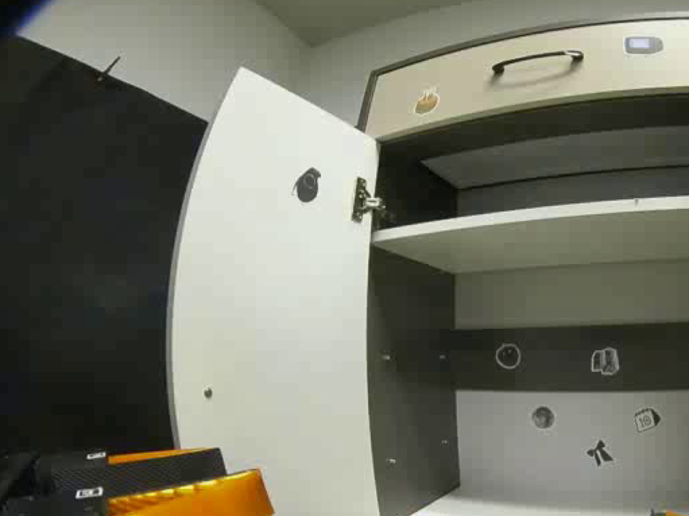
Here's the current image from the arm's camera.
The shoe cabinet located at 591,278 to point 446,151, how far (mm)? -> 331 millimetres
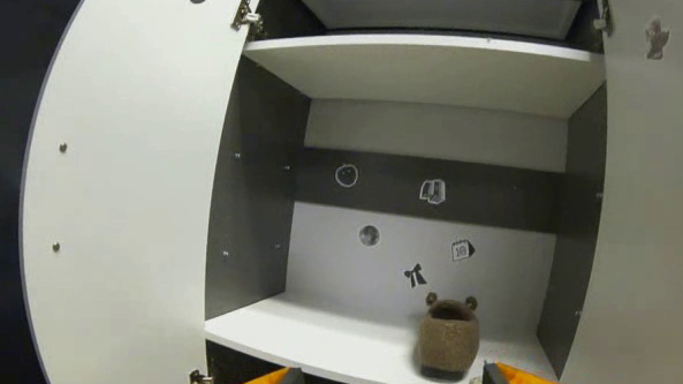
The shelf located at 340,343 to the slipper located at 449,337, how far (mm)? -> 166 millimetres
